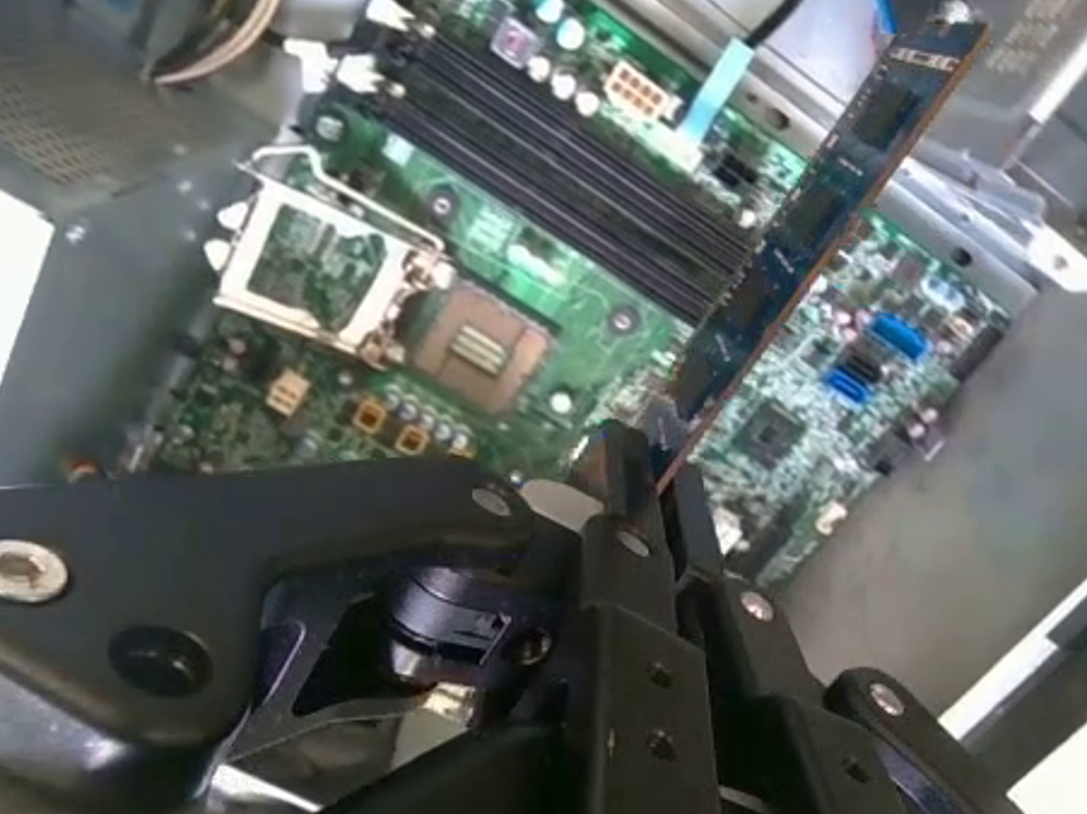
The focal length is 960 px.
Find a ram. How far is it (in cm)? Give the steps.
Location: (837, 191)
Edge pixels: (680, 401), (952, 24)
Apparent size = √((952 - 680)² + (401 - 24)²) = 465 px
Physical size ≈ 6.6 cm
Distance = focal length × physical size / apparent size = 960 × 6.6 / 465 = 13.6 cm
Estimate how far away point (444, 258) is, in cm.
33.4
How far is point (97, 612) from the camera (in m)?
0.070
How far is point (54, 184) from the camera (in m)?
0.206
